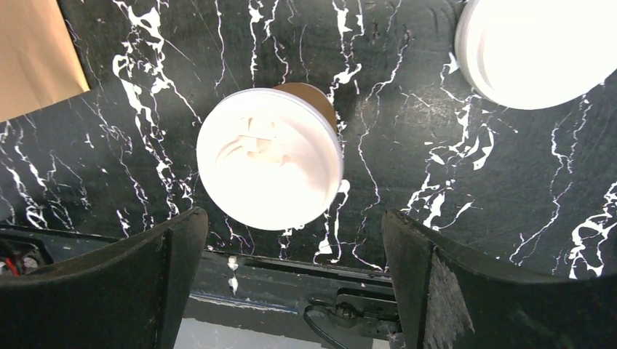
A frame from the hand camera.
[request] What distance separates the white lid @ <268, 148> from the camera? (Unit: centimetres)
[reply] 17.1
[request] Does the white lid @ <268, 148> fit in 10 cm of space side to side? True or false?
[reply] True
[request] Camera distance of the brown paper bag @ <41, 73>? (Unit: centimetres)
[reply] 25.0
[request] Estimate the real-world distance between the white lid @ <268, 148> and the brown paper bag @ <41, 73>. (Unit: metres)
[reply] 0.219
